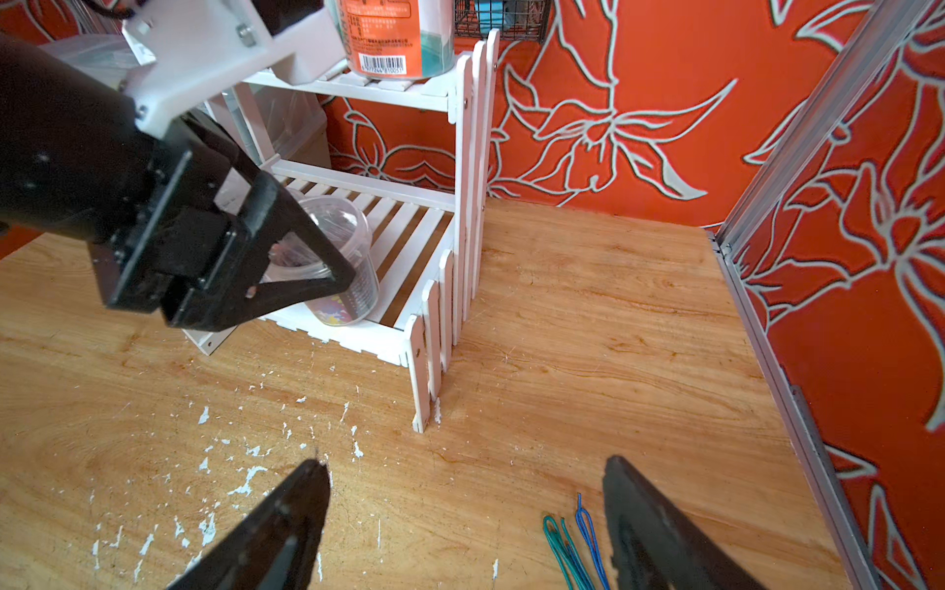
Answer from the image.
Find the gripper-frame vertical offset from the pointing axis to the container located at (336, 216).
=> 0.027 meters up
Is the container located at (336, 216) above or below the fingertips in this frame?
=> Above
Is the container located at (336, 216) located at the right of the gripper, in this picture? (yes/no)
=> No
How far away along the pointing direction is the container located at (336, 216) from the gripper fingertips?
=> Around 0.161 meters
